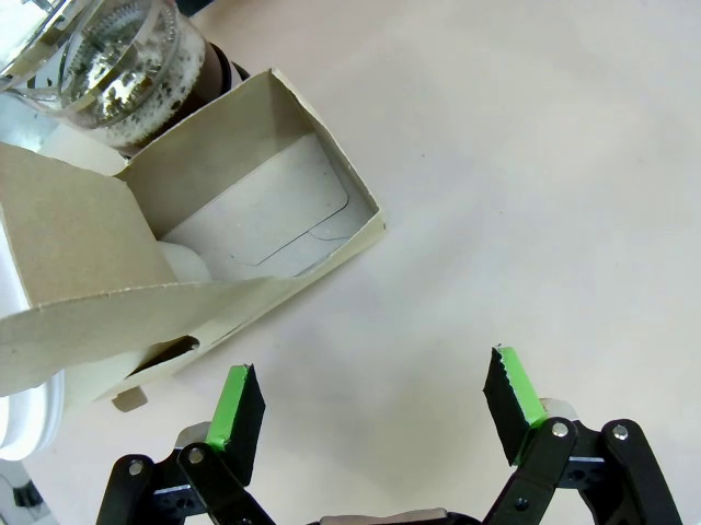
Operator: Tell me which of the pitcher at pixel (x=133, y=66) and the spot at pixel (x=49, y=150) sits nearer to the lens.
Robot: the pitcher at pixel (x=133, y=66)
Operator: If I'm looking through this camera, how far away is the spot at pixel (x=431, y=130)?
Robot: about 241 millimeters
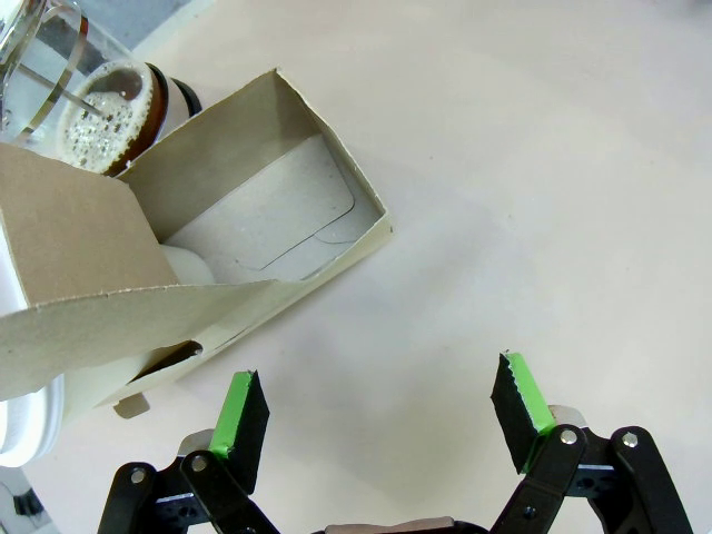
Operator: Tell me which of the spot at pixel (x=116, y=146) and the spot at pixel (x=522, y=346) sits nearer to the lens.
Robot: the spot at pixel (x=116, y=146)
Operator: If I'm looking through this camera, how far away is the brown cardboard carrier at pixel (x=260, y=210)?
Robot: about 254 millimeters
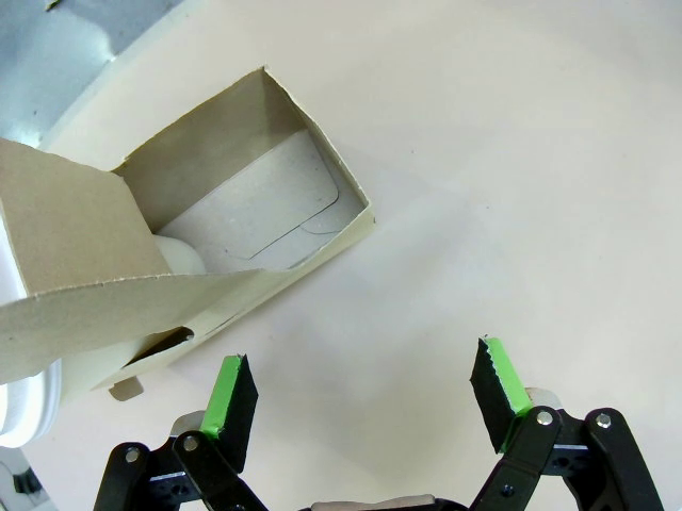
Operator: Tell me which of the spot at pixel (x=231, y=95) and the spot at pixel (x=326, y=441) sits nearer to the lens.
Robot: the spot at pixel (x=231, y=95)
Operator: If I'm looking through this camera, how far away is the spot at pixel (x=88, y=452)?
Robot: about 264 millimeters
